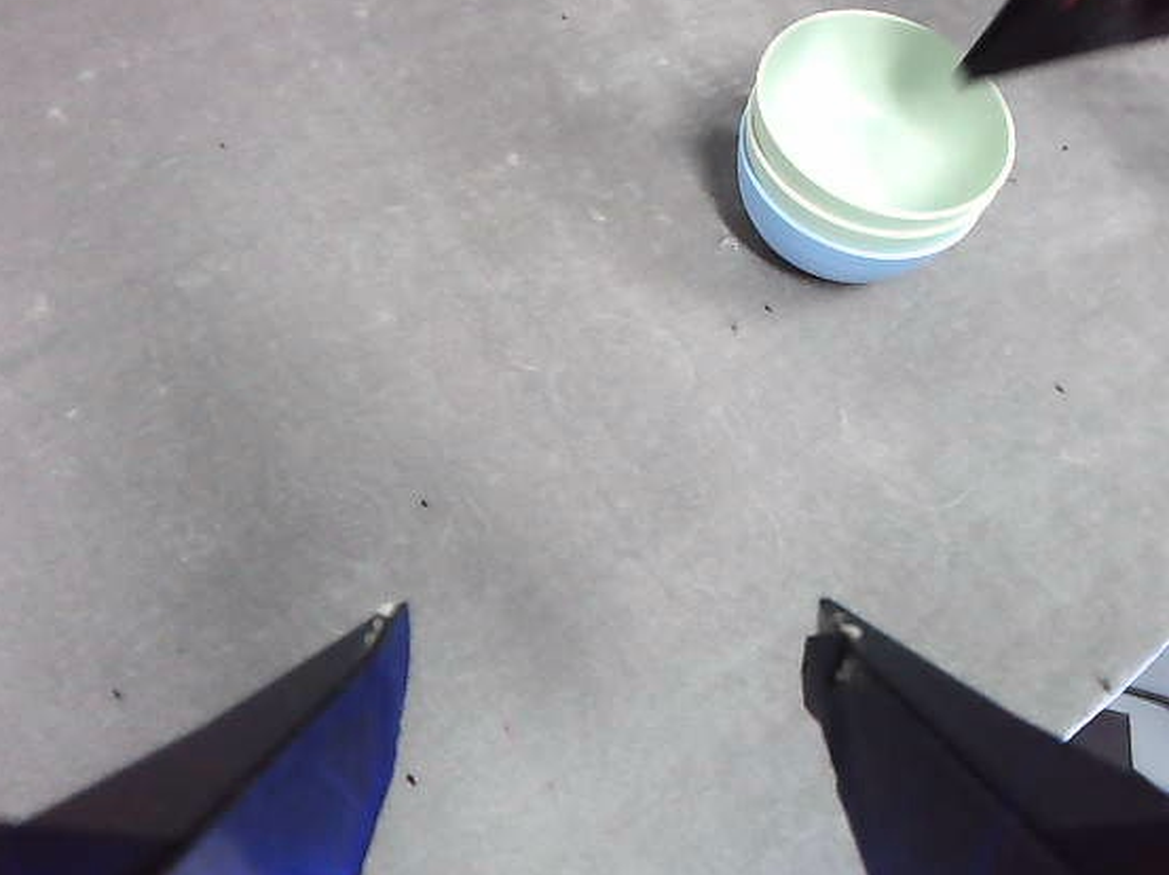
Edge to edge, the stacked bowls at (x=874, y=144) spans fourteen centimetres.
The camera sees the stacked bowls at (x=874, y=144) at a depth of fifty-five centimetres.
